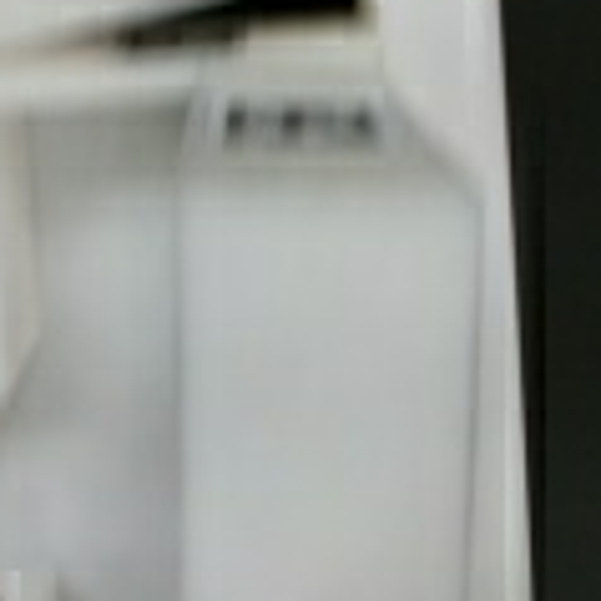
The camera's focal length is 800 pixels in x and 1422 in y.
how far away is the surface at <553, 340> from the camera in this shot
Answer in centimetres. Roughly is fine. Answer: 18 centimeters
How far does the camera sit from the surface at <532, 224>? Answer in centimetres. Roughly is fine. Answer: 17 centimeters
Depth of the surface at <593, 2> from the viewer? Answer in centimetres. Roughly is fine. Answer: 17 centimeters
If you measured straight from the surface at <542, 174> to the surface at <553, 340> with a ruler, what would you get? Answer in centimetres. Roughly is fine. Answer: 2 centimeters
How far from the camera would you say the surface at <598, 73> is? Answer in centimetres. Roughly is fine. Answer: 17 centimeters
